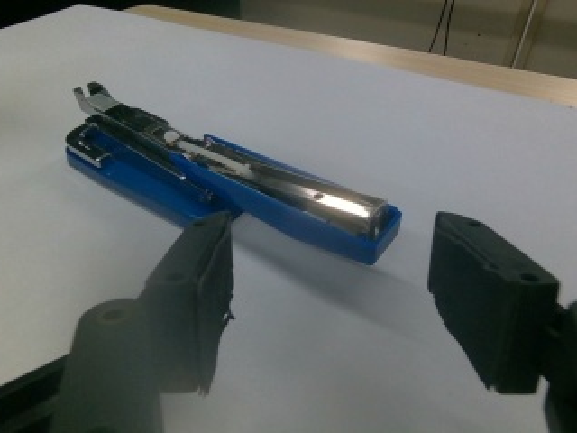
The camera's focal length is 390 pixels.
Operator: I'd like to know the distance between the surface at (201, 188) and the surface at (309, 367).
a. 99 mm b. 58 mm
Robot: a
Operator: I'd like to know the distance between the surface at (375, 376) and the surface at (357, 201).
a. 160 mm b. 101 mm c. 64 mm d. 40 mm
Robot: c
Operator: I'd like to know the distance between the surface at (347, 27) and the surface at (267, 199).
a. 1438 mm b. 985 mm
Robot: a
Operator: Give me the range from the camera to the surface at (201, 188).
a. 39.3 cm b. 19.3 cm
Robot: b
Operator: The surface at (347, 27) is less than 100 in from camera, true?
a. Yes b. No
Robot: a
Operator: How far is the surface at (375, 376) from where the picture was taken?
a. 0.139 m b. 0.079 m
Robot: a
